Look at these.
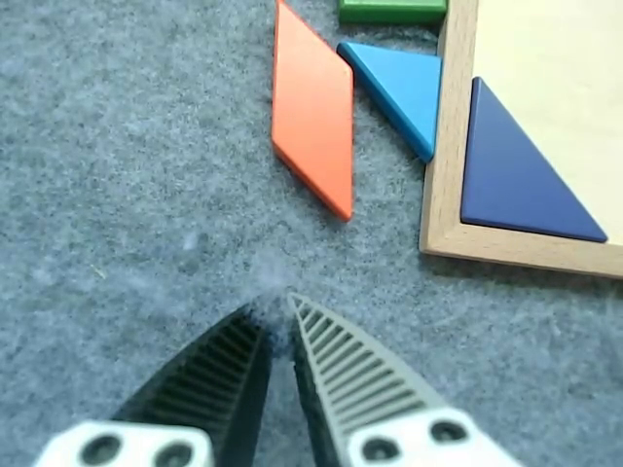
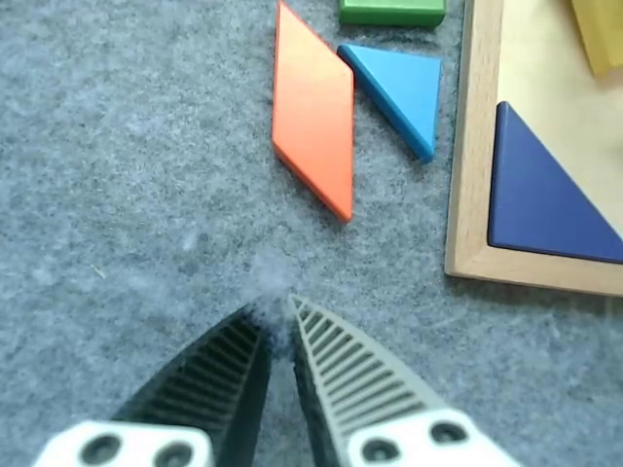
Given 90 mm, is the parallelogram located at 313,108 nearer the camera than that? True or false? false
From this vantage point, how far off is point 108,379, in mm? 131
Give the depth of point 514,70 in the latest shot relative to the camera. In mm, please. 148
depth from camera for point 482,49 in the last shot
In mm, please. 142
